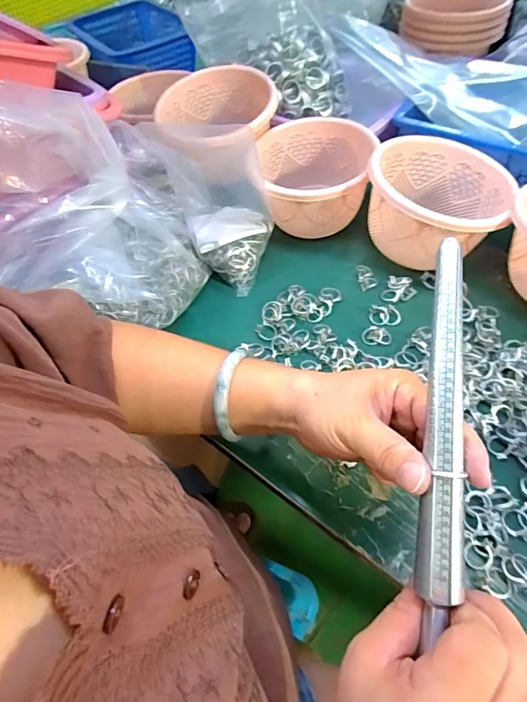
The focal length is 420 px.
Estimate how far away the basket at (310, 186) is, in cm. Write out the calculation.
Edge pixels: (257, 143), (379, 143)
Actual size ≈ 14.8 cm
Apparent size = 379 - 257 = 122 px
Depth = focal length * actual size / apparent size = 420 * 14.8 / 122 = 51.0 cm
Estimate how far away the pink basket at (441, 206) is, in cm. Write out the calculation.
Edge pixels: (368, 201), (514, 201)
Actual size ≈ 15.9 cm
Apparent size = 514 - 368 = 146 px
Depth = focal length * actual size / apparent size = 420 * 15.9 / 146 = 45.7 cm
